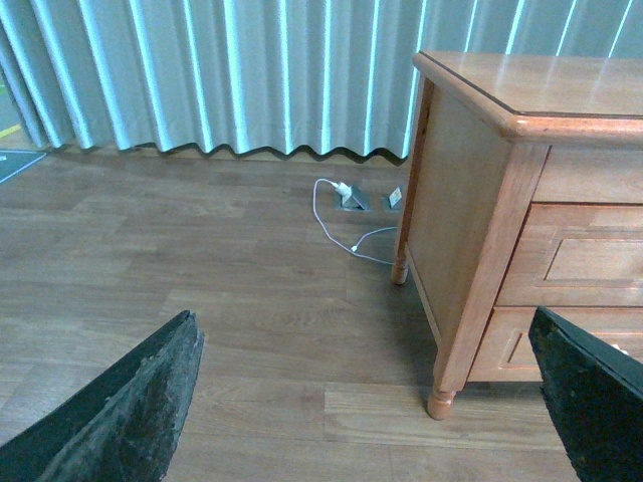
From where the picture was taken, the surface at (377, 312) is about 0.90 m away.
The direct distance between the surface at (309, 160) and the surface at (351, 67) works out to 0.38 m.
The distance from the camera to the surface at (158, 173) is 1.47 m.
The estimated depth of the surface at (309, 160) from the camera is 1.62 m.
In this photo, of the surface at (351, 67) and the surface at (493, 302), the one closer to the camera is the surface at (493, 302).
